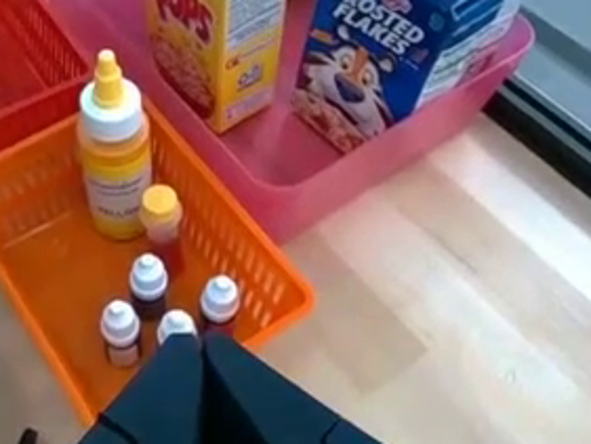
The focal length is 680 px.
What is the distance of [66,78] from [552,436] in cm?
31.6

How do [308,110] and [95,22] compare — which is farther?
[308,110]

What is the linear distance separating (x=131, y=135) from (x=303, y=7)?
0.225 meters

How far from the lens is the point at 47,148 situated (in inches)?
13.06

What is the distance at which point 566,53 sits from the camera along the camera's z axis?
1.706m

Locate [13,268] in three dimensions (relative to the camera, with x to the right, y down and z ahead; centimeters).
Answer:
(-15.1, 2.4, 34.5)

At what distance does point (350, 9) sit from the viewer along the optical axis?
1.158 ft

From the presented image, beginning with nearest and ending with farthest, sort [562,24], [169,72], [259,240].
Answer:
1. [259,240]
2. [169,72]
3. [562,24]

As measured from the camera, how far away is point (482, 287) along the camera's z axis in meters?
0.387

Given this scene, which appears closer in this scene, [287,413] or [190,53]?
[287,413]

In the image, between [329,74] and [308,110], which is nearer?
[329,74]

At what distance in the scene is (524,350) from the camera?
0.371m

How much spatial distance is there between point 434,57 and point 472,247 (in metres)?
0.115

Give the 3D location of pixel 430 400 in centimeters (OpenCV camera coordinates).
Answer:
(6.3, 8.7, 34.8)

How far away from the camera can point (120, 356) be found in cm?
31.4

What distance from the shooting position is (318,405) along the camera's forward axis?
0.081 metres

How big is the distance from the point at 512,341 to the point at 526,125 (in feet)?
0.447

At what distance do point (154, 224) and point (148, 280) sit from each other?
27 mm

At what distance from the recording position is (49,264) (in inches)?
13.79

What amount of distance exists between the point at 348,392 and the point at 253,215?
9.8cm

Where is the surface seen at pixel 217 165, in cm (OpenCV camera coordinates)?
(-3.9, -2.8, 33.6)

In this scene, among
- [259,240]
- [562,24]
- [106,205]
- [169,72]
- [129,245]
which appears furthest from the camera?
[562,24]

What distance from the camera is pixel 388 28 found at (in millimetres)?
344
